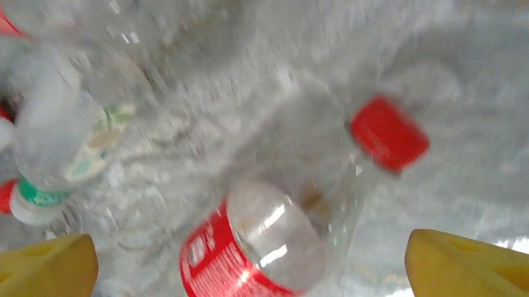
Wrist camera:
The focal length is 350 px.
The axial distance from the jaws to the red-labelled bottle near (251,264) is 3.8 centimetres.
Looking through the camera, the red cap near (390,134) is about 13.7 centimetres away.
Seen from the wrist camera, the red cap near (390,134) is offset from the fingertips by 5.6 centimetres right.
